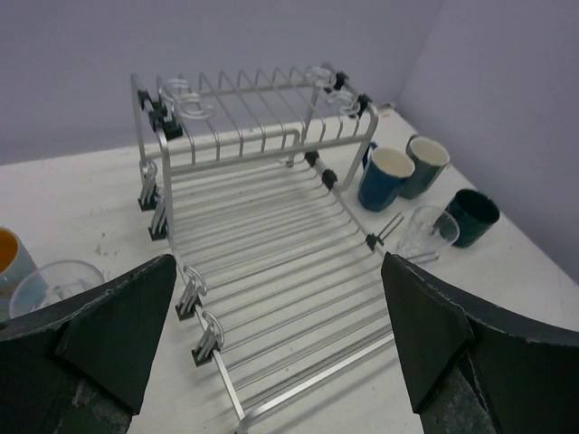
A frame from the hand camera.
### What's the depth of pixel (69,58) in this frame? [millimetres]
Looks like 565 mm.

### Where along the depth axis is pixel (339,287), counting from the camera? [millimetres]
Roughly 585 mm.

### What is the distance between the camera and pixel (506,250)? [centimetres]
Its depth is about 72.6 cm.

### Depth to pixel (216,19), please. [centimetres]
About 63.2 cm from the camera.

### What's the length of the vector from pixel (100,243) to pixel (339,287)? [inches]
The distance is about 15.2 in.

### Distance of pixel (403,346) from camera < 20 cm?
Yes.

